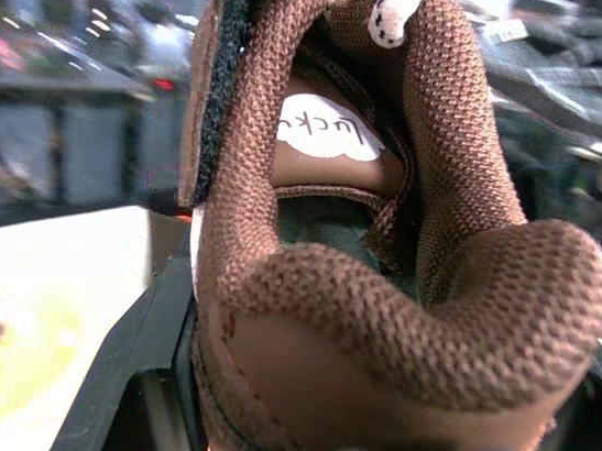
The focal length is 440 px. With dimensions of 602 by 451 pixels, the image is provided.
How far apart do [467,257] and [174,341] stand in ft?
0.15

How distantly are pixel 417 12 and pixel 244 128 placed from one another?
0.107 feet

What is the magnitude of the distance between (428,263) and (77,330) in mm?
356

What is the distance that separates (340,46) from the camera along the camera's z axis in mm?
81

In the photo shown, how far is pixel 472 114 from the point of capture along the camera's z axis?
0.227 ft

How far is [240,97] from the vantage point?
0.215 ft

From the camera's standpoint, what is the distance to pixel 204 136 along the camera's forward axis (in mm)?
64

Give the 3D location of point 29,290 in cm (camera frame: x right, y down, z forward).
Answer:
(-23.7, 5.7, 37.2)

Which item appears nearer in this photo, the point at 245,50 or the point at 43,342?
the point at 245,50

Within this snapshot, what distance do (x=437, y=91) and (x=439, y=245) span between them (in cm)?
2.5

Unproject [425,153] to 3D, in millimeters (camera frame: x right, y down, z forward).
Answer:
(21, -12, 74)

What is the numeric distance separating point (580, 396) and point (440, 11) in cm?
6.3

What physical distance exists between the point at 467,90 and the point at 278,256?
4.1cm

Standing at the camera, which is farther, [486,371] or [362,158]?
[362,158]

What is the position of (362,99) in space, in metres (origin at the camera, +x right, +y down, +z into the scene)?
(0.012, -0.025, 0.085)

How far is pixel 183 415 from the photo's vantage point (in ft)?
0.21

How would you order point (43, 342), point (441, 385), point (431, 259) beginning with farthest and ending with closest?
point (43, 342), point (431, 259), point (441, 385)

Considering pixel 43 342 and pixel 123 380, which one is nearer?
pixel 123 380

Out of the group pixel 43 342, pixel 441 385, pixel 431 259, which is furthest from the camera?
pixel 43 342

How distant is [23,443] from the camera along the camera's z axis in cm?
27.2

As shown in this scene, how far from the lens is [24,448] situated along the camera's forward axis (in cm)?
27.0

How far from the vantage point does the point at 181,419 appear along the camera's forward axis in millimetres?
65

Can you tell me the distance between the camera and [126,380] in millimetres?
61
